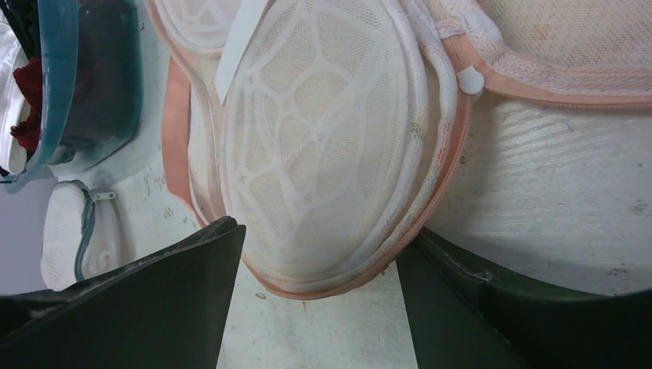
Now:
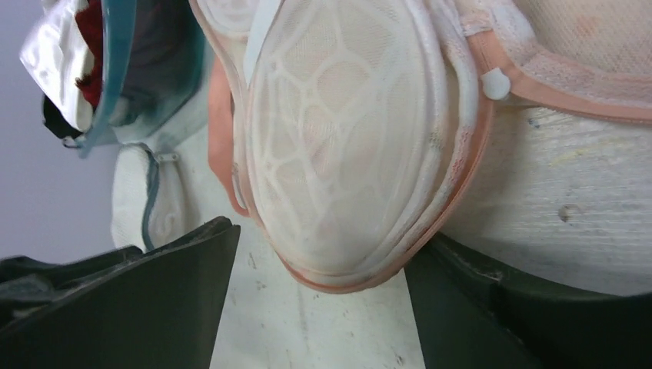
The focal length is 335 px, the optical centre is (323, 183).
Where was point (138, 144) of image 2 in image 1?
[74, 182]
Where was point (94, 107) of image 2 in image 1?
[29, 152]
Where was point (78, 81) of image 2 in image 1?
[13, 128]
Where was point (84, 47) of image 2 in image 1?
[21, 98]
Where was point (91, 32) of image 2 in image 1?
[30, 87]
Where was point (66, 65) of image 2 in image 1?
[1, 113]
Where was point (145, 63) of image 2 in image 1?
[84, 116]
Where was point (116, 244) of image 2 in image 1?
[46, 281]
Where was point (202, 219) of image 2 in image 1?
[137, 255]
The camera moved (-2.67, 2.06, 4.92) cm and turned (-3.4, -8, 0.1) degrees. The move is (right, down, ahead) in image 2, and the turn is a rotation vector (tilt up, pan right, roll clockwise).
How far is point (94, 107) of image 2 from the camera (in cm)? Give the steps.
Same point in image 1: (29, 152)
Lens distortion: small
With the camera's turn undone = (29, 152) rotated by (3.4, 8, -0.1) degrees = (102, 136)
Parallax in y = 136 − 107 = 29 px
Pixels from centre = 136 − 183 = -47 px
Depth = (focal length × move down − pixels from centre × move ahead) / parallax = (335 × 2.06 − (-47) × 4.92) / 29 = (690.1 − (-231.24)) / 29 = 921.34 / 29 = 31.8 cm
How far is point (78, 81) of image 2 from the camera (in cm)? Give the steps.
Same point in image 1: (13, 128)
Lens distortion: small
With the camera's turn undone = (13, 128) rotated by (3.4, 8, -0.1) degrees = (88, 115)
Parallax in y = 115 − 81 = 34 px
Pixels from centre = 115 − 183 = -68 px
Depth = (focal length × move down − pixels from centre × move ahead) / parallax = (335 × 2.06 − (-68) × 4.92) / 34 = (690.1 − (-334.56)) / 34 = 1024.66 / 34 = 30.1 cm
